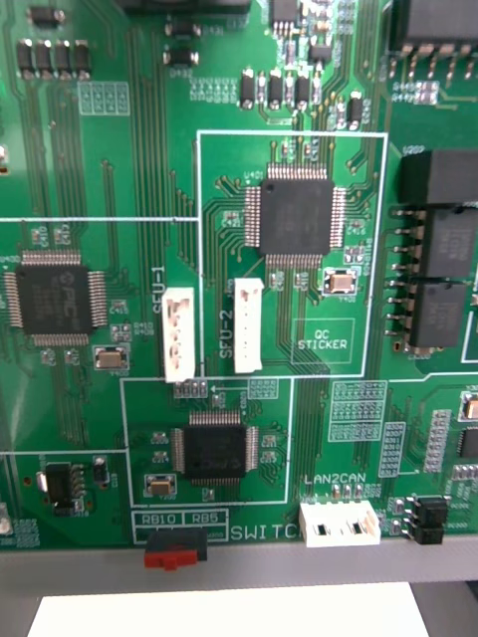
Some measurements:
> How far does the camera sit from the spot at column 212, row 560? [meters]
0.070 m
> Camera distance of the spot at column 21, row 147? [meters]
0.050 m
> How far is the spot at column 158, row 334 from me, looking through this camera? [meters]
0.057 m
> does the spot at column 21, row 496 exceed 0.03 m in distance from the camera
yes
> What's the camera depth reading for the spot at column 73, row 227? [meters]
0.053 m
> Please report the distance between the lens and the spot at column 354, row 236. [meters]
0.055 m
